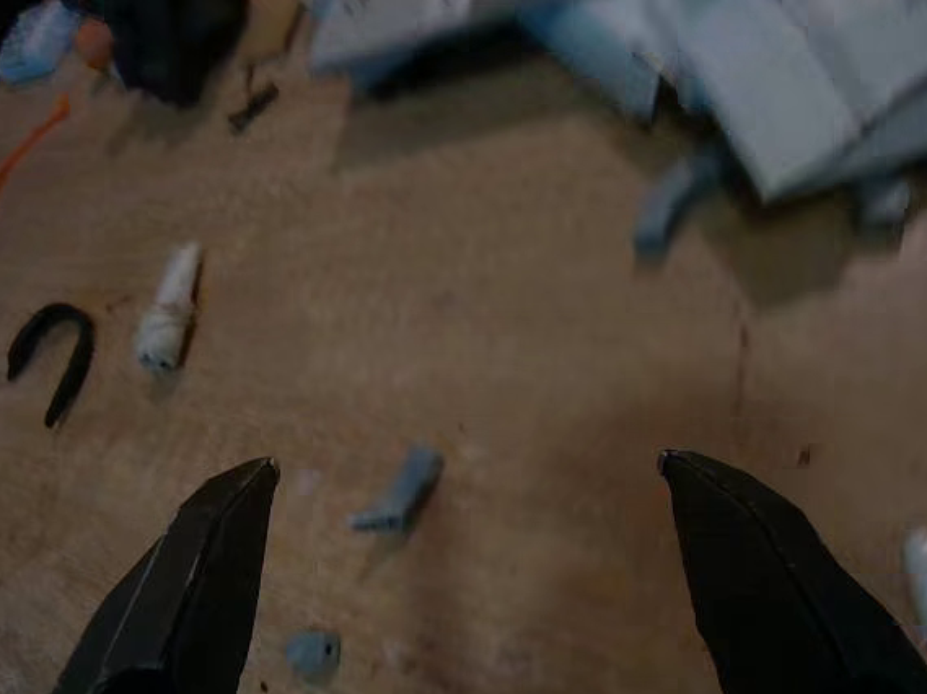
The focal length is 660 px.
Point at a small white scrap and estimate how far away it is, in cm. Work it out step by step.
Pixel: (165, 321)
Opposite edges: (155, 301), (193, 312)
Apparent span = √((193 - 155)² + (312 - 301)²) = 40 px
Actual span ≈ 1.8 cm
Distance = focal length × actual span / apparent span = 660 × 1.8 / 40 = 29.7 cm
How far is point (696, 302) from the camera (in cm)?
19.9
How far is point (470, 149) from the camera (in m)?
0.269
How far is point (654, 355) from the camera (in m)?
0.198
